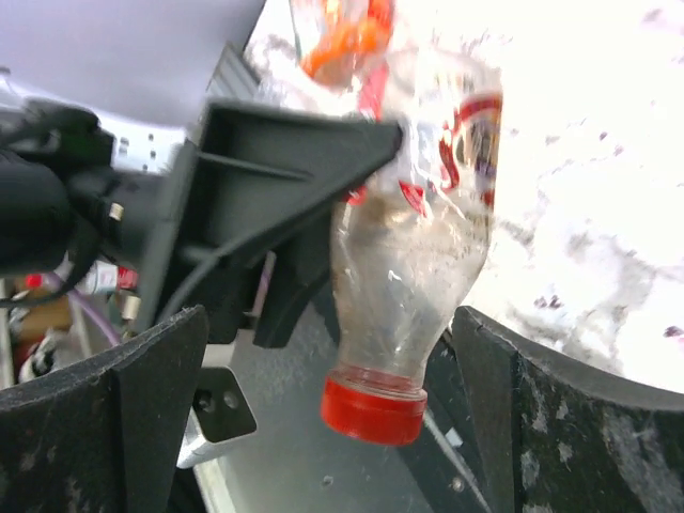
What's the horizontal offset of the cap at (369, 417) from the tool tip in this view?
1.4 centimeters to the right
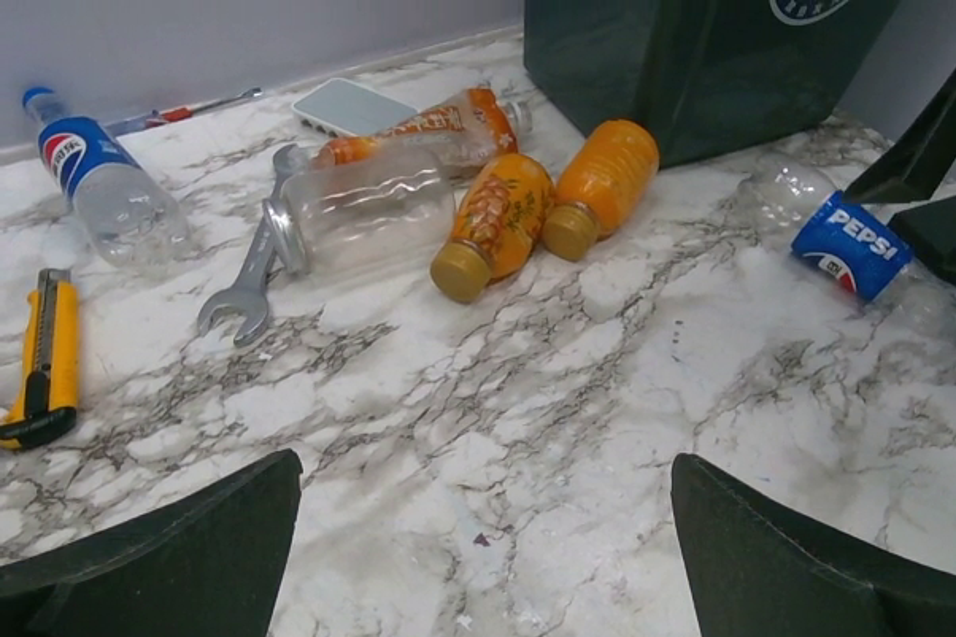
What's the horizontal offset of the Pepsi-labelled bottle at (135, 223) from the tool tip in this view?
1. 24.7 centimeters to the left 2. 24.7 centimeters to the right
1
